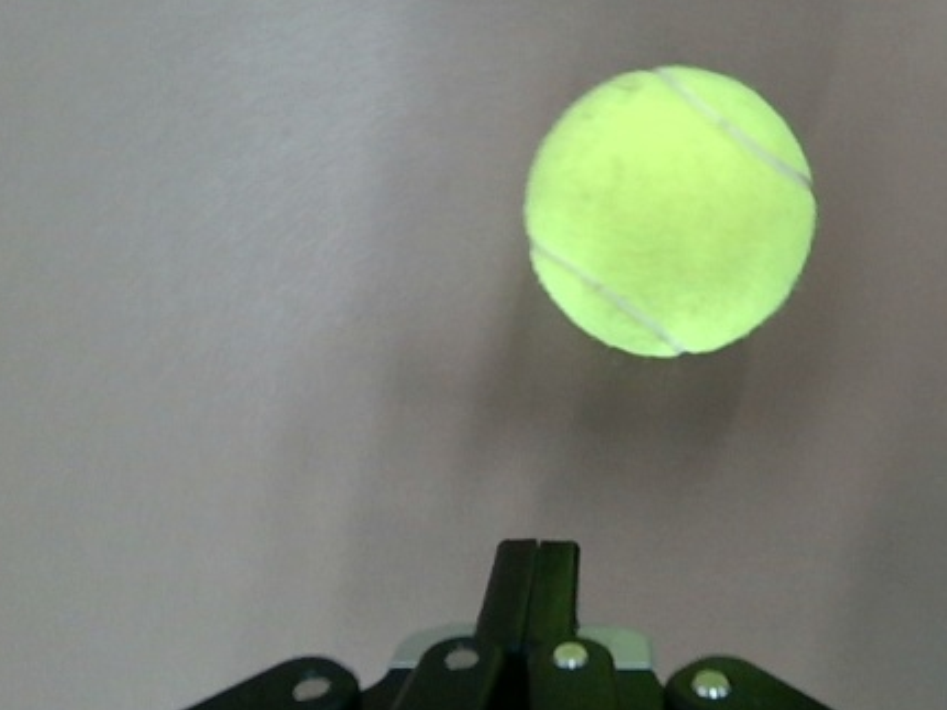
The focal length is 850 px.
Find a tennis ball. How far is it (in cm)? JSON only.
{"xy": [666, 201], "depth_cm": 17.7}
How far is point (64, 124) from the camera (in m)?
0.206
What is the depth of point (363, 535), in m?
0.230
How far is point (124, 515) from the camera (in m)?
0.221
